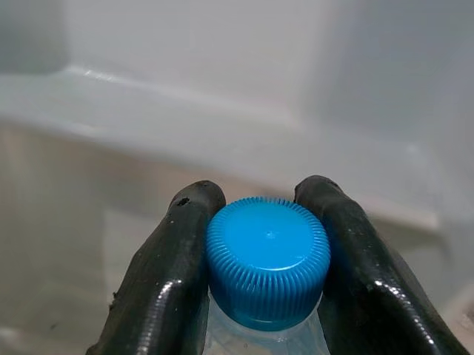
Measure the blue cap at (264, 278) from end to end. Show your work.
True size ≈ 3.2 cm
Endpoints: (259, 329), (273, 198)
Size in pixels = √((273 − 259)² + (329 − 198)²) = 132 px
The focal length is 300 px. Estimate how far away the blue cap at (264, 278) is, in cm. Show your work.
Distance from the camera = focal length × true size / size in pixels = 300 × 3.2 / 132 = 7.3 cm
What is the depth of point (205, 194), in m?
0.084
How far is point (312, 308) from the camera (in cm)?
6.9
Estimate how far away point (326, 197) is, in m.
0.081
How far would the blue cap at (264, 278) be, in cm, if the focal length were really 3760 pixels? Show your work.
Distance from the camera = focal length × true size / size in pixels = 3760 × 3.2 / 132 = 91.2 cm
